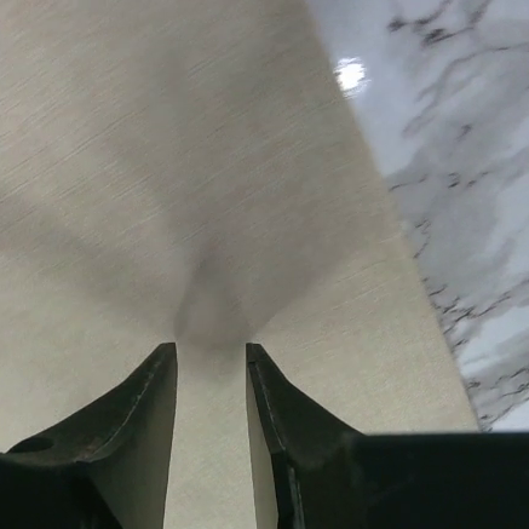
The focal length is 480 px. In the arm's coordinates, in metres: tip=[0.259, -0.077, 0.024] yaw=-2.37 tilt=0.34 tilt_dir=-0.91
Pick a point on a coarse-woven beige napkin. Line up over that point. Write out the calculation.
Coarse-woven beige napkin: pixel (82, 182)
Going straight down, the gripper lands at: (209, 333)
Offset right in the image ~ -0.034 m
Offset up in the image ~ 0.053 m
Image right, in the arm's axes = (cos(yaw), sin(yaw)) = (cos(-2.37), sin(-2.37)) = (-0.717, -0.697)
Image up, in the arm's axes = (-sin(yaw), cos(yaw)) = (0.697, -0.717)
Move = offset right * image right + offset up * image up = -0.034 * (-0.717, -0.697) + 0.053 * (0.697, -0.717) = (0.061, -0.014) m
Goal = tip + move = (0.259, -0.077) + (0.061, -0.014) = (0.320, -0.091) m
Distance to move = sqrt(0.061**2 + (-0.014)**2) = 0.063 m
Lined up before the move (within 0.02 m)? 0.063 >= 0.02, so no
